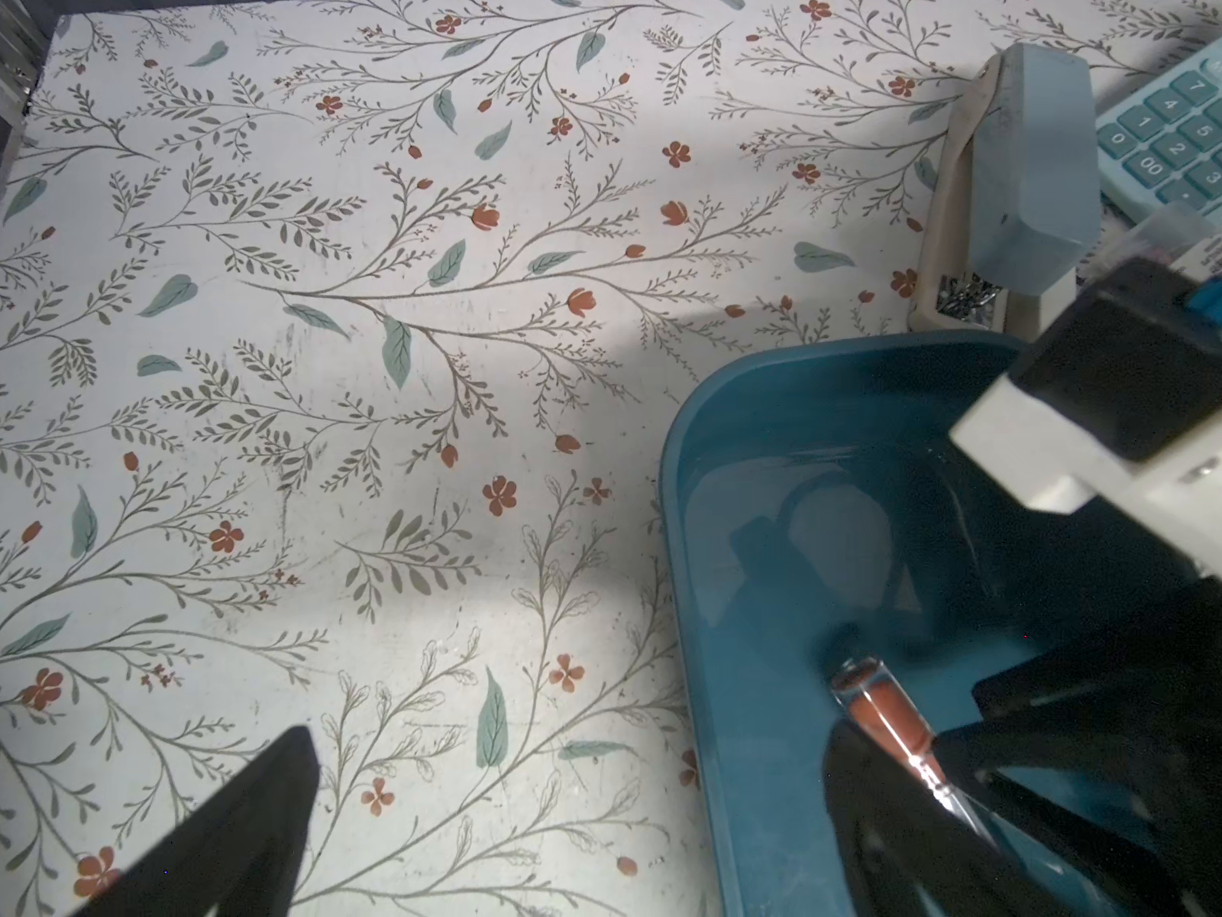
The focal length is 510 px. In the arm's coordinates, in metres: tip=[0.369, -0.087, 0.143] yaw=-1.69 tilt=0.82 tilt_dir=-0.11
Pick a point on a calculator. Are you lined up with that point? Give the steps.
Calculator: at (1154, 141)
Spot straight below the gripper: (568, 699)
Error right in the picture ~ 0.316 m
Error up in the picture ~ 0.260 m
Picture right, in the arm's axes = (cos(yaw), sin(yaw)) = (cos(-1.69), sin(-1.69)) = (-0.119, -0.993)
Picture up, in the arm's axes = (-sin(yaw), cos(yaw)) = (0.993, -0.119)
Move = error right * picture right + error up * picture up = 0.316 * (-0.119, -0.993) + 0.260 * (0.993, -0.119) = (0.221, -0.345) m
New position = tip + move = (0.369, -0.087) + (0.221, -0.345) = (0.590, -0.432) m
Distance to move = sqrt(0.221**2 + (-0.345)**2) = 0.410 m
Lined up (within 0.02 m)? 0.410 >= 0.02, so no
